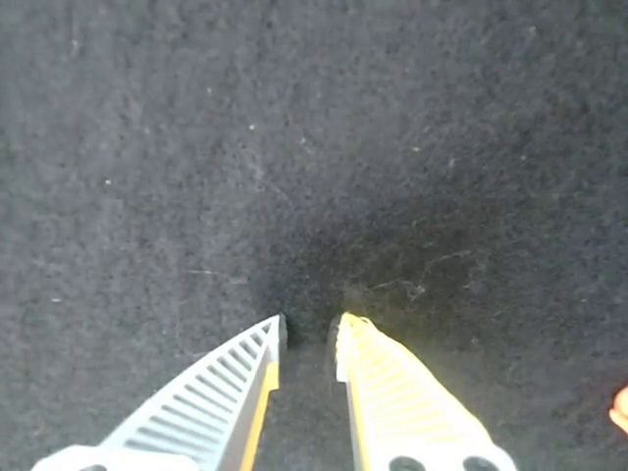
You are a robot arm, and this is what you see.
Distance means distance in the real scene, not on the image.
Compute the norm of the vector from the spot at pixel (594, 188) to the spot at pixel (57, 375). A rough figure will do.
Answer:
approx. 18 cm
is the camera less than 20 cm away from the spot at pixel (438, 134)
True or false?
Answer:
true
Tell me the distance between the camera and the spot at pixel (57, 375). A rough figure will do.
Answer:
approx. 16 cm
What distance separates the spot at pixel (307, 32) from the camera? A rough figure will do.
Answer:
approx. 10 cm
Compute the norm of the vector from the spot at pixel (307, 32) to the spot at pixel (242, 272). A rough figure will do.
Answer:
approx. 7 cm
